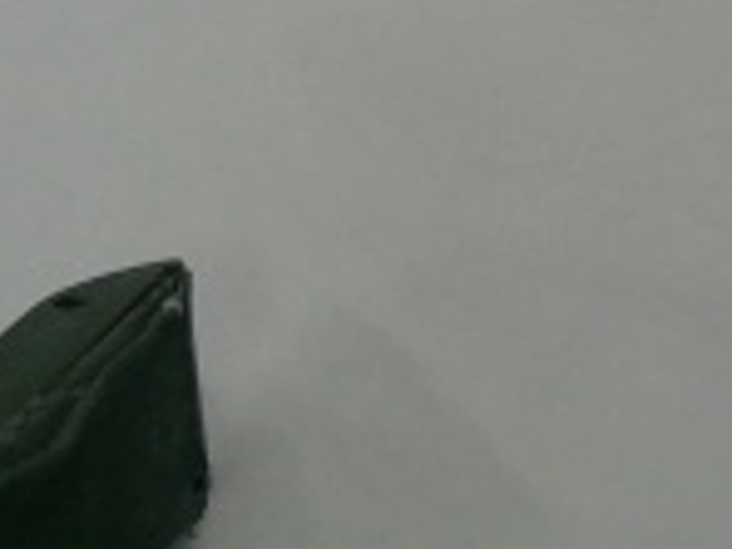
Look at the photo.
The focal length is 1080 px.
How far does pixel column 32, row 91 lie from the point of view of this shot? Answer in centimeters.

13.7

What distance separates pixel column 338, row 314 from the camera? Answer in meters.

0.118

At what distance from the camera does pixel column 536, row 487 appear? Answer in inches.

4.2

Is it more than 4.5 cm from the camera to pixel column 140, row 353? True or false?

True.

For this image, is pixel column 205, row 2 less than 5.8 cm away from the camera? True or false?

False.

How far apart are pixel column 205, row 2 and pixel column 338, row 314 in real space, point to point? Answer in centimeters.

4.8

